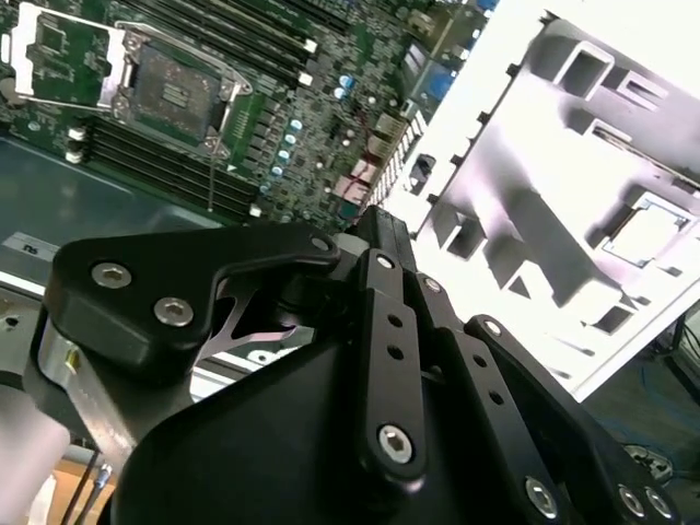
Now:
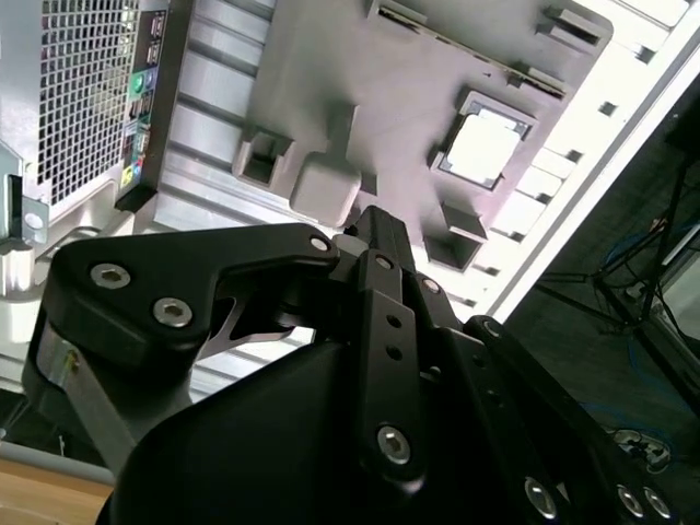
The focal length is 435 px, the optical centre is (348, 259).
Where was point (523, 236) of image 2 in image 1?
[649, 302]
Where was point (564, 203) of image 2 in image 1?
[693, 278]
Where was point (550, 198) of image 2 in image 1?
[681, 272]
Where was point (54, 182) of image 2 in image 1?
hidden
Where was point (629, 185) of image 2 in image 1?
hidden
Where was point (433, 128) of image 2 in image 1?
[599, 216]
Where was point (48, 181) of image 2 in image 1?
hidden
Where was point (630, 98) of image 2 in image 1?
out of view
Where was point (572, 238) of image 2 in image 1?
hidden
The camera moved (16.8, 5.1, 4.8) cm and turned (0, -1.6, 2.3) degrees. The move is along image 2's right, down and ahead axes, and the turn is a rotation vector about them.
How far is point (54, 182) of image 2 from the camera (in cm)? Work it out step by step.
Match in image 1: hidden, so can't triangulate
Depth: about 22.9 cm
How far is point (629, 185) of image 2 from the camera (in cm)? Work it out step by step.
Match in image 1: hidden, so can't triangulate
Depth: about 119.6 cm
